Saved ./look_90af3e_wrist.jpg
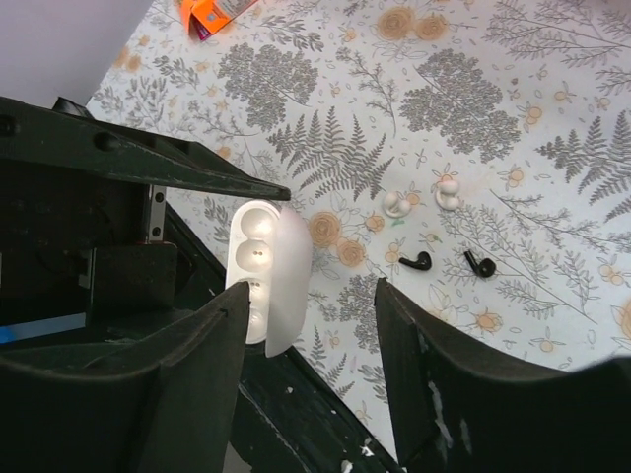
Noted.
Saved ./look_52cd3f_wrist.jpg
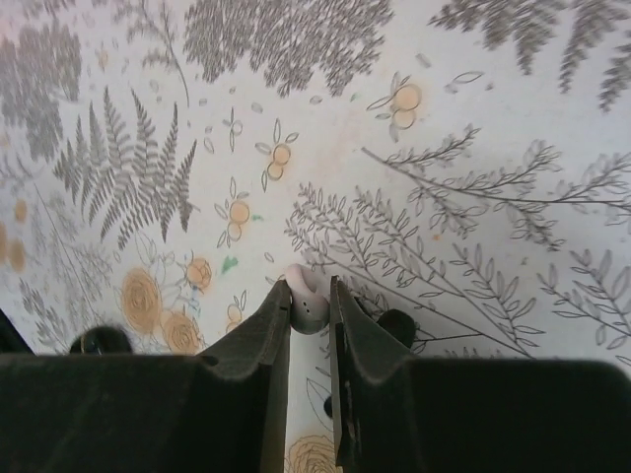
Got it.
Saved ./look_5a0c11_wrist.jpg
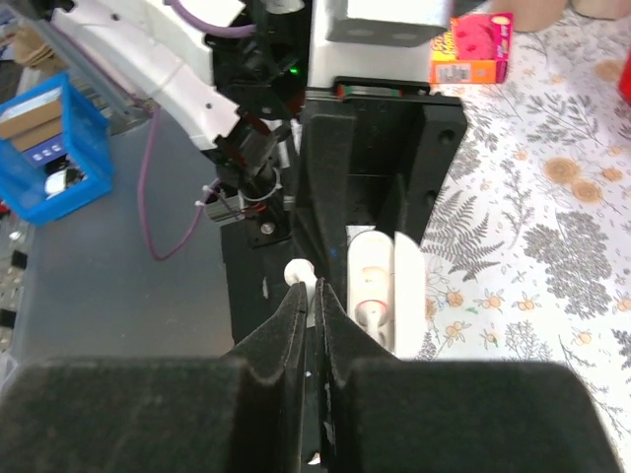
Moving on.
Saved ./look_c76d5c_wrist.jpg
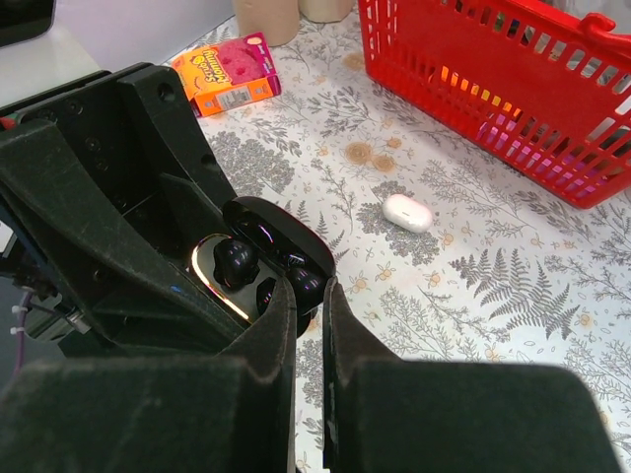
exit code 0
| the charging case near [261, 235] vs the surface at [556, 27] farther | the surface at [556, 27] |
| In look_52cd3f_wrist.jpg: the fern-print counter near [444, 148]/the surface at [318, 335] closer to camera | the fern-print counter near [444, 148] |
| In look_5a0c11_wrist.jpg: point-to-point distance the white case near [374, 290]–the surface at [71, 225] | 68 cm |
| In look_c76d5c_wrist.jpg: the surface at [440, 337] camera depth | 46 cm |
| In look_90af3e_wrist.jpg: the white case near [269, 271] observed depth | 17 cm |
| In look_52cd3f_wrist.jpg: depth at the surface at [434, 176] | 14 cm |
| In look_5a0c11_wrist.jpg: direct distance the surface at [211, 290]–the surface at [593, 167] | 53 cm |
